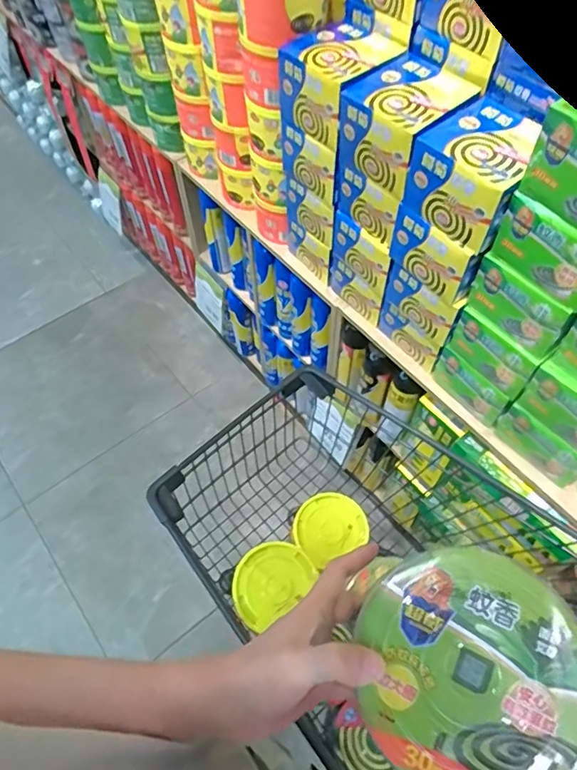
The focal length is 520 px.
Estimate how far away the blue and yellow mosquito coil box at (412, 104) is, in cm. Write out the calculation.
Edge pixels: (435, 62), (337, 192)
Physical span ≈ 23.1 cm
Span in the image = √((435 − 337)² + (192 − 62)²) = 163 px
Distance from the camera = focal length × physical span / span in the image = 520 × 23.1 / 163 = 73.7 cm
